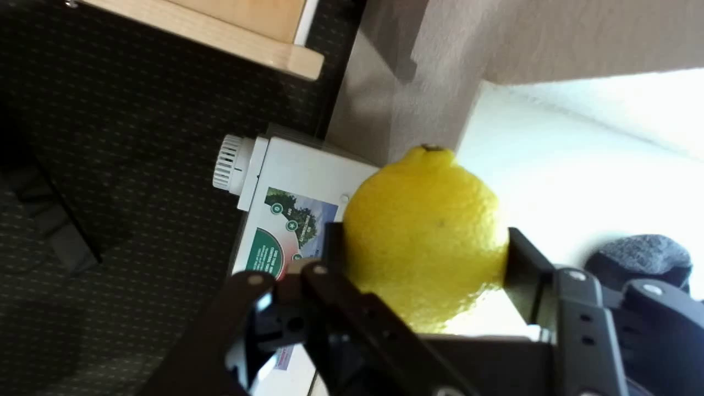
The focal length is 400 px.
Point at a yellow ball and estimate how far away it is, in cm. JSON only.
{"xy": [426, 233], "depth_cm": 13.7}
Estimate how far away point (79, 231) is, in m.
0.922
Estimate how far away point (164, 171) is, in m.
0.948
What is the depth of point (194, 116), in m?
0.936
